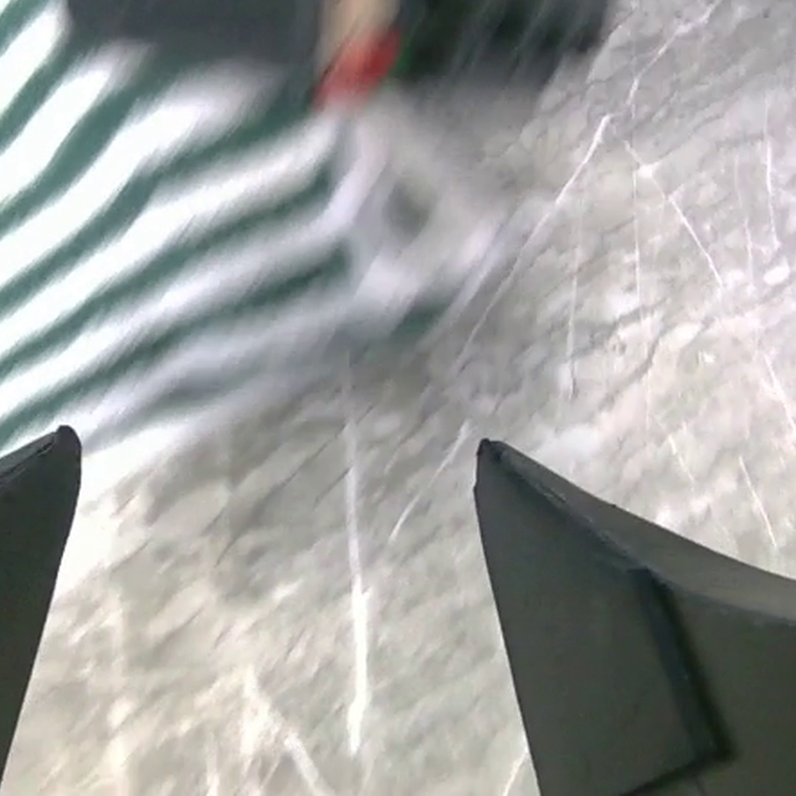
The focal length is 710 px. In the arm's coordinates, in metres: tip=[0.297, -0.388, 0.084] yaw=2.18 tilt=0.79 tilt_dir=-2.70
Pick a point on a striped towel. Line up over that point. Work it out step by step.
Striped towel: pixel (4, 233)
Spot straight below the gripper: (248, 402)
Error right in the picture ≈ -0.070 m
Error up in the picture ≈ 0.050 m
Picture right, in the arm's axes = (cos(yaw), sin(yaw)) = (cos(2.18), sin(2.18)) = (-0.572, 0.820)
Picture up, in the arm's axes = (-sin(yaw), cos(yaw)) = (-0.820, -0.572)
Move = error right * picture right + error up * picture up = -0.070 * (-0.572, 0.820) + 0.050 * (-0.820, -0.572) = (-0.001, -0.086) m
Target = tip + move = (0.297, -0.388) + (-0.001, -0.086) = (0.296, -0.474) m
Length of the move = sqrt((-0.001)^2 + (-0.086)^2) = 0.086 m
Lined up to begin with (within 0.02 m)? 0.086 >= 0.02, so no
